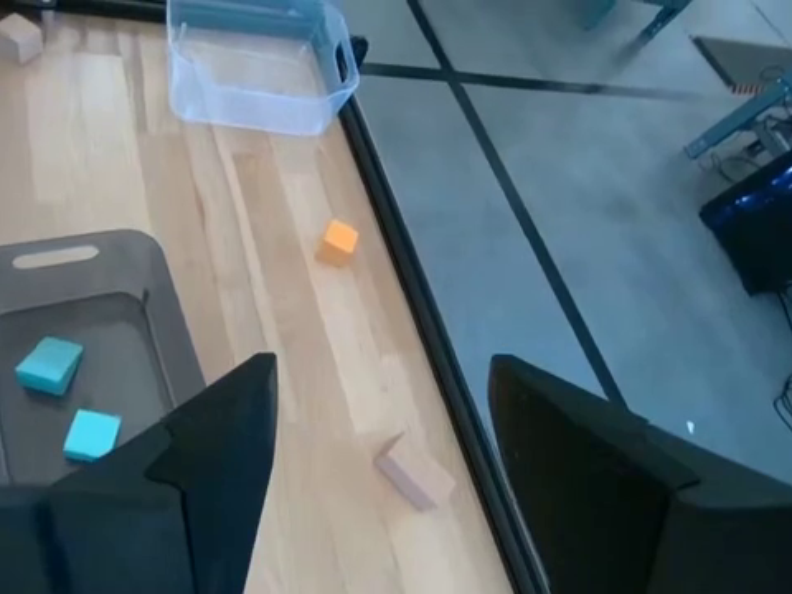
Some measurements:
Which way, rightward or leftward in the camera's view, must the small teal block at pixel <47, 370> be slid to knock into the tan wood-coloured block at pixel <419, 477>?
rightward

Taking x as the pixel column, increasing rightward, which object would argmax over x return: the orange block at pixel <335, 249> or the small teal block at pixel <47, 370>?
the orange block

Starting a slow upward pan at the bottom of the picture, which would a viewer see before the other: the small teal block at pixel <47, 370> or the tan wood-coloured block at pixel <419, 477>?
the tan wood-coloured block

